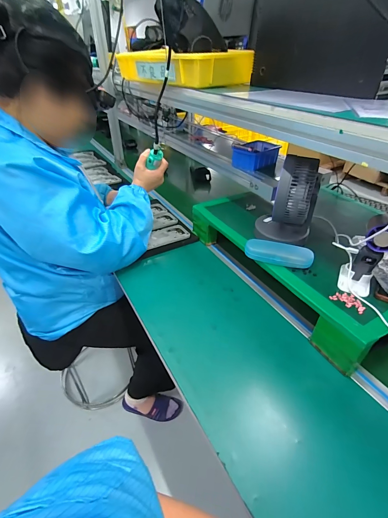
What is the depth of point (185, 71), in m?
0.80
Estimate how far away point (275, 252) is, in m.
0.62
